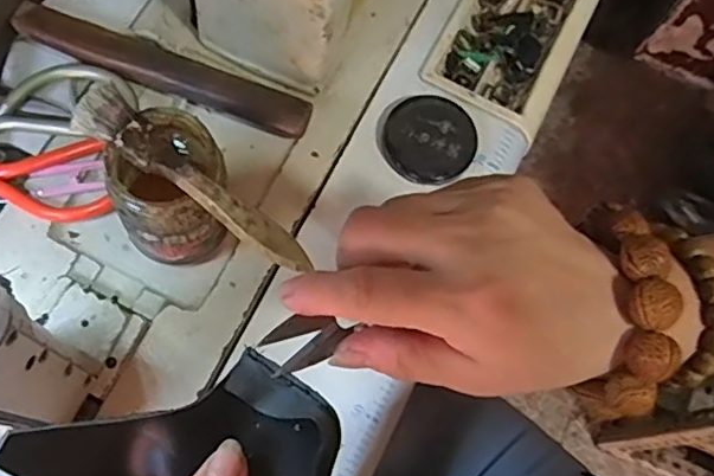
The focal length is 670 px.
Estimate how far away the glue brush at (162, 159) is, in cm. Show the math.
Edges: (76, 109), (312, 265)
Actual size across the line of sight ≈ 14.5 cm
Apparent size = √((312 − 76)² + (265 − 109)²) = 283 px
Distance = focal length × actual size / apparent size = 670 × 14.5 / 283 = 34.3 cm
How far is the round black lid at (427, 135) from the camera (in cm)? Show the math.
Edges: (377, 140), (478, 140)
Actual size across the line of sight ≈ 7.1 cm
Apparent size = 478 − 377 = 101 px
Distance = focal length × actual size / apparent size = 670 × 7.1 / 101 = 47.1 cm
